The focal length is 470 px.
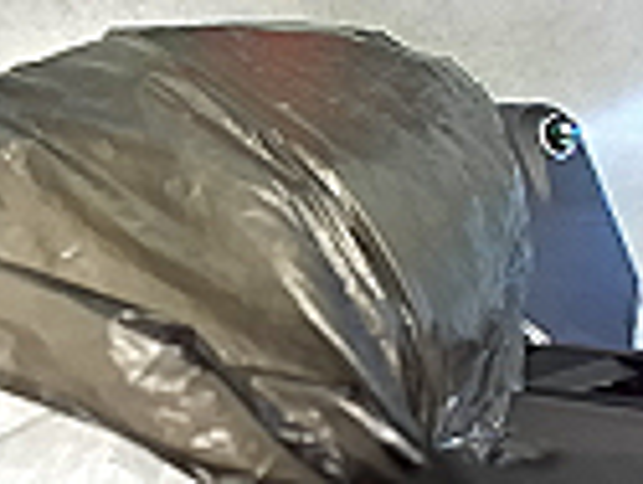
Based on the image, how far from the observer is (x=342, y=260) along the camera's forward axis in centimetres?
13.1

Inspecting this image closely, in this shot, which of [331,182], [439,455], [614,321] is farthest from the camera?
[614,321]

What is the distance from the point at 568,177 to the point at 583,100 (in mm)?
603

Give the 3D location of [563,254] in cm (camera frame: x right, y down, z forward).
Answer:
(28.6, 1.5, 57.3)

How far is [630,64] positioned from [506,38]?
0.351 metres

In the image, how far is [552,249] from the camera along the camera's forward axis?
0.570 m

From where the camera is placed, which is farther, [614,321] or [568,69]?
[568,69]

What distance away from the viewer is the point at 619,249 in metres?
0.602

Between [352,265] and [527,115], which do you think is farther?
[527,115]

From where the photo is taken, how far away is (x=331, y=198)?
0.457 feet

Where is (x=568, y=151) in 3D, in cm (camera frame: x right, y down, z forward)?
(30.8, -11.3, 60.5)

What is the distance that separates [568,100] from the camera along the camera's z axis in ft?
3.496

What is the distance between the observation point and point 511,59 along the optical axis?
3.368 feet

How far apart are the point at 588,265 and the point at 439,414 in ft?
1.741

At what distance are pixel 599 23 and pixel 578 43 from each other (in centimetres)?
9.4

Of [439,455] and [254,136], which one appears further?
[254,136]

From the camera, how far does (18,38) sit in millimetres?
677

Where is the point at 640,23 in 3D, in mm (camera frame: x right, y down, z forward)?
(771, -532, 1182)

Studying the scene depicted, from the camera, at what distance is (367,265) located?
0.133 m

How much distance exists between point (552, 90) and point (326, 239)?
1.103m

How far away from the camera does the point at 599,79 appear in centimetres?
110.8

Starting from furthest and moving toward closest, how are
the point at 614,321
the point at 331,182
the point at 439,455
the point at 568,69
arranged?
the point at 568,69 → the point at 614,321 → the point at 331,182 → the point at 439,455

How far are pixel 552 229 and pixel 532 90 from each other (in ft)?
1.893
